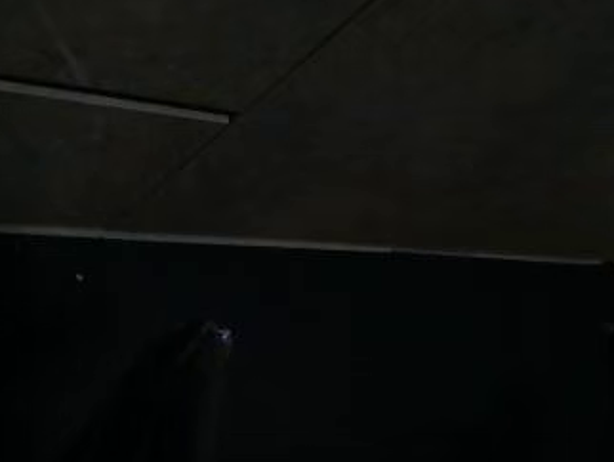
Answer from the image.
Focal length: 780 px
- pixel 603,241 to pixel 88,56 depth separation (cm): 51
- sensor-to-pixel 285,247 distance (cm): 86
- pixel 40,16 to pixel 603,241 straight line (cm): 73
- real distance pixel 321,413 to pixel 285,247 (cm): 18
